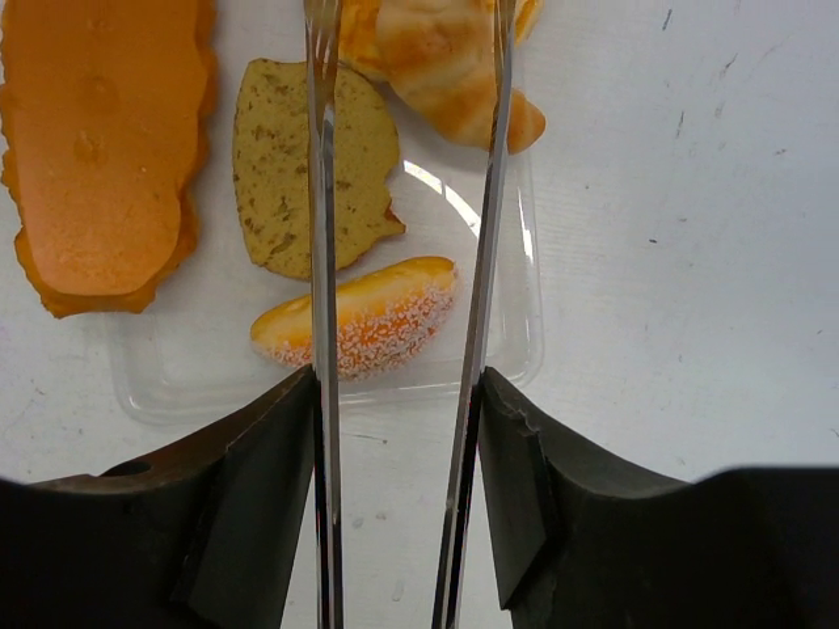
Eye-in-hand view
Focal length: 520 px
If someone said the golden croissant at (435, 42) is to the right of the orange pastry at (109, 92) in this photo, would they be wrong? Answer: no
With the camera looking straight north, which compass direction, west or east, leads from the golden croissant toward the orange pastry? Answer: west
